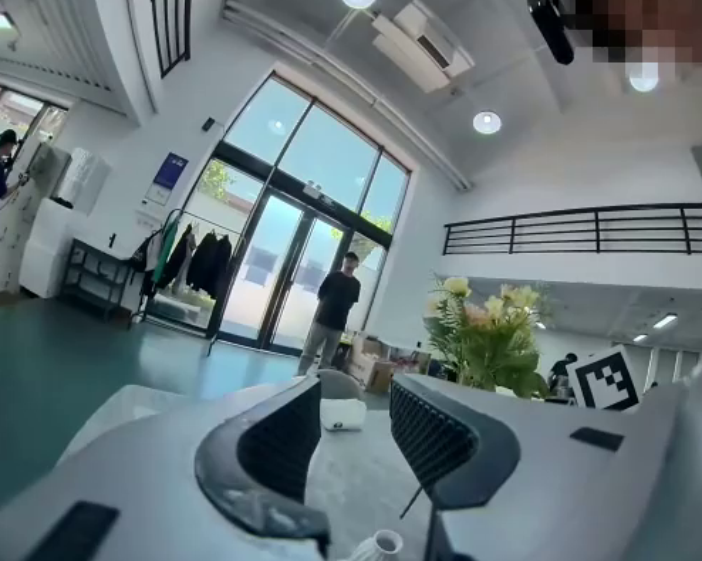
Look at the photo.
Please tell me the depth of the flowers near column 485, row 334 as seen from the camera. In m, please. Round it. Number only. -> 0.2
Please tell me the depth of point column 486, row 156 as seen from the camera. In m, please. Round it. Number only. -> 4.4
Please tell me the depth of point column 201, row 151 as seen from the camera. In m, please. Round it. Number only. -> 2.3
